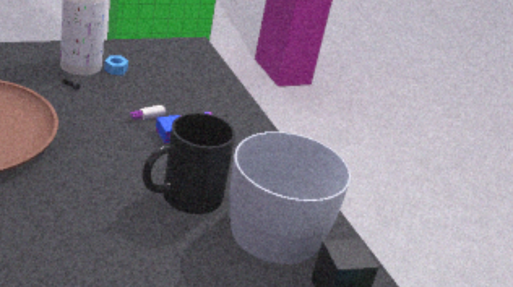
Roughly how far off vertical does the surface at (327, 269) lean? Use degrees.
1°.

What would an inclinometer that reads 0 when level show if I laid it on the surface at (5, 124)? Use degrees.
0°.

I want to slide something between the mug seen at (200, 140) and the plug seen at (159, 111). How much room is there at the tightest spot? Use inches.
5 inches.

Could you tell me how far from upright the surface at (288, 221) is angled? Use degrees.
3°.

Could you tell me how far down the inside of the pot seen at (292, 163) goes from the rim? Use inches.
4 inches.

